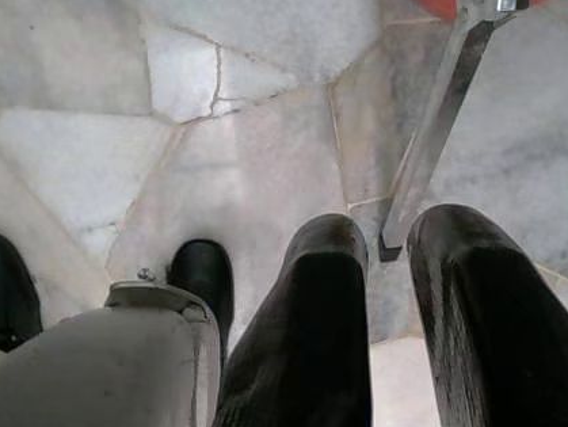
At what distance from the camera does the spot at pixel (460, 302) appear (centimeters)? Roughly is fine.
Approx. 7cm
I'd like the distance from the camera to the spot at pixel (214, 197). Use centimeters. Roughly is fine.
Approx. 64cm
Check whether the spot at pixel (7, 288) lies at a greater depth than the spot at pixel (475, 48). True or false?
True
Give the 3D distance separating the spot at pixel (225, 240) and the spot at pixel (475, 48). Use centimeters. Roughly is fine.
Approx. 38cm
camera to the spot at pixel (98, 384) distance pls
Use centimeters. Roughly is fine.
Approx. 15cm
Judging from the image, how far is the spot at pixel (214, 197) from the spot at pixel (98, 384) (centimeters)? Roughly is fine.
Approx. 50cm
